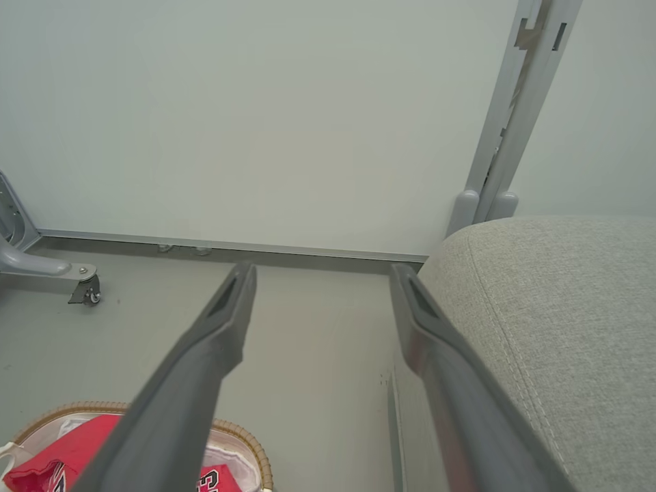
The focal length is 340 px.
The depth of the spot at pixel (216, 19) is 51.1 cm.
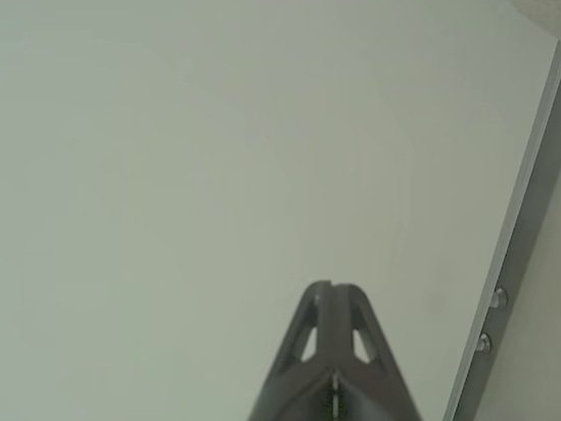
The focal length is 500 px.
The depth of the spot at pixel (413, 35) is 65.2 cm.
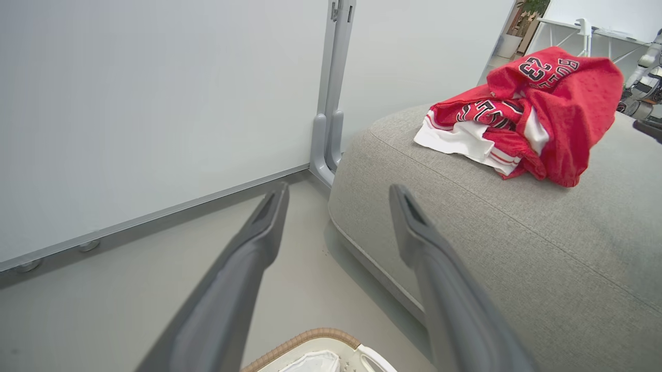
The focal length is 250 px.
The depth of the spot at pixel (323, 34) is 58.5 cm.
